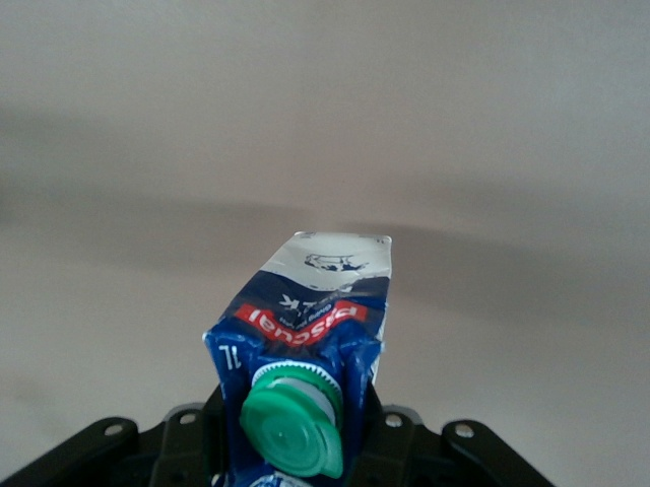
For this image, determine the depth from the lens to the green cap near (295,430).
Roughly 121 mm.
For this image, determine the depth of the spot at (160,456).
Roughly 101 mm.
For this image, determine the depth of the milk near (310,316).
Roughly 151 mm.
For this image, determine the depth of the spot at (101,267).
Roughly 478 mm.
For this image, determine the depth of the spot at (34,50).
Roughly 385 mm.
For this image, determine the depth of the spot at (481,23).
Roughly 357 mm.
